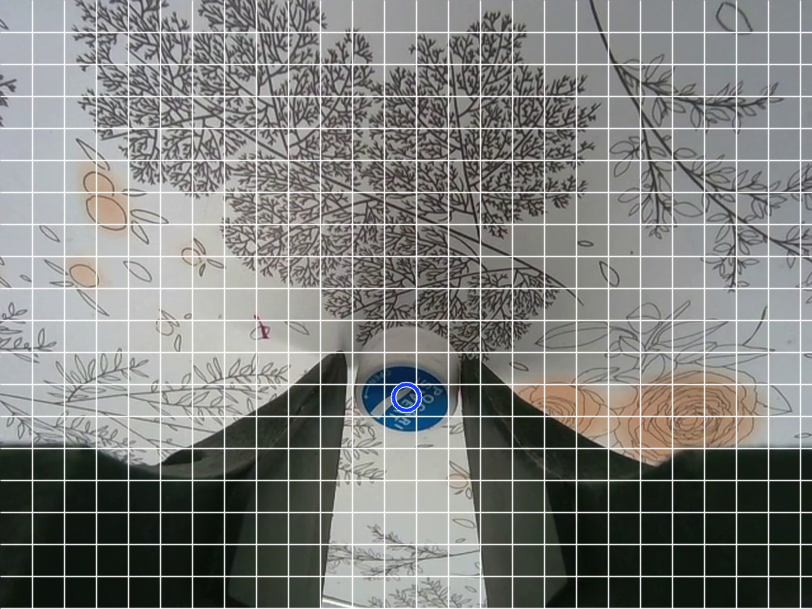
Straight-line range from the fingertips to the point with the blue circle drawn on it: 1.3 cm.
